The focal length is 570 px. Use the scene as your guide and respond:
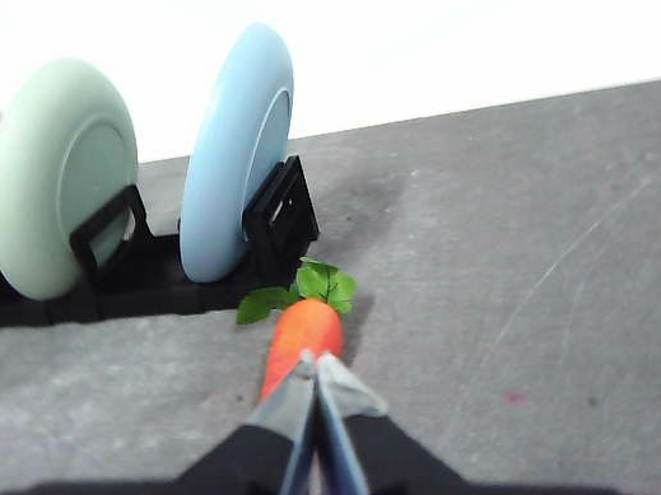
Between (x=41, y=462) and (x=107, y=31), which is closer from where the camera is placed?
(x=41, y=462)

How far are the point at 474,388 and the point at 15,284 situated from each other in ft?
1.118

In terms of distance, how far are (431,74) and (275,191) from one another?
1.288ft

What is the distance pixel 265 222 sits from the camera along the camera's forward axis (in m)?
0.412

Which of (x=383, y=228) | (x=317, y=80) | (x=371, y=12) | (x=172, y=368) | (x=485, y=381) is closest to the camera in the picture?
(x=485, y=381)

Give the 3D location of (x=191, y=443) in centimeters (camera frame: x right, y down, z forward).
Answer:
(-7.9, 11.2, 32.5)

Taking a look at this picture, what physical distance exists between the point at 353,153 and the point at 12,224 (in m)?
0.408

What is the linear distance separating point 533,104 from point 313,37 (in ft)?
0.940

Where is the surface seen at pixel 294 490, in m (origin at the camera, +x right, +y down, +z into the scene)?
(-0.006, 0.041, 0.095)

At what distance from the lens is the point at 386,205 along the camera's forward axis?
0.551 meters

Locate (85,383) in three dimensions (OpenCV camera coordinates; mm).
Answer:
(-172, 96, 399)

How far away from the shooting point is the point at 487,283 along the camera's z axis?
0.399m

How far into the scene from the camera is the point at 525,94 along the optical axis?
73.2 cm

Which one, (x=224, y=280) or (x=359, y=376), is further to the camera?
(x=224, y=280)

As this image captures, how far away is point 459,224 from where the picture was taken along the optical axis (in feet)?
1.590

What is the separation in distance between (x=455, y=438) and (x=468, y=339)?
7.8 cm

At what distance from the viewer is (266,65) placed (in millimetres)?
381

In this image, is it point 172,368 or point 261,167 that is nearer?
point 172,368

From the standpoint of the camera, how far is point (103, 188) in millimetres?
477

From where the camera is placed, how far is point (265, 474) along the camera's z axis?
8.0 centimetres

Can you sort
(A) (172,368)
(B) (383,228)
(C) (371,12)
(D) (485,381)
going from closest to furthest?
1. (D) (485,381)
2. (A) (172,368)
3. (B) (383,228)
4. (C) (371,12)

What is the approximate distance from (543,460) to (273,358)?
148 mm

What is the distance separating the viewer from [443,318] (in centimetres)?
37.5
